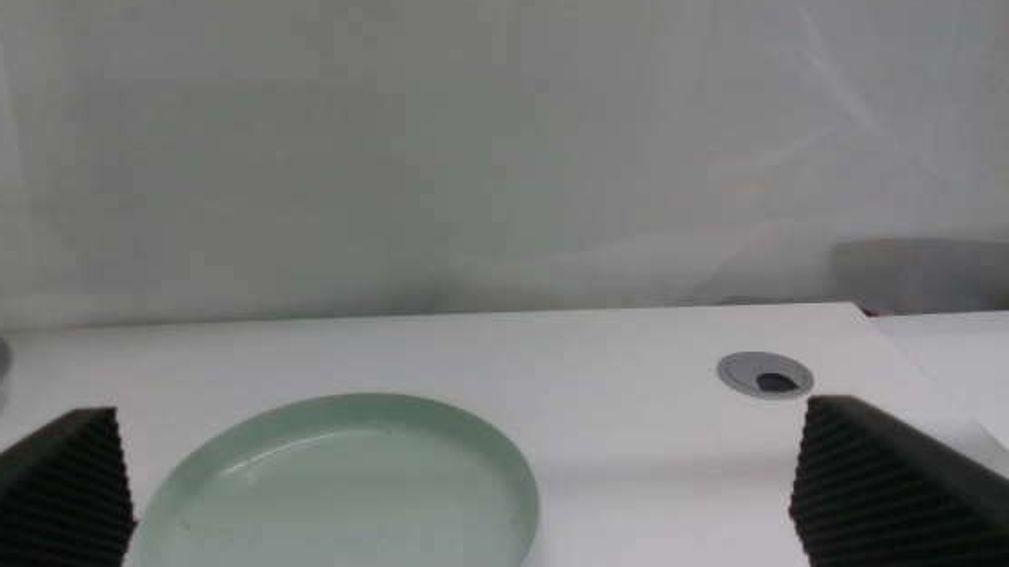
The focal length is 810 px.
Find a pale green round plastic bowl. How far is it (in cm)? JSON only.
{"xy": [368, 479], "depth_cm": 42.7}
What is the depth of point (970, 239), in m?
0.65
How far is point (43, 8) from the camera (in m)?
0.53
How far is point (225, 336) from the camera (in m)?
0.59
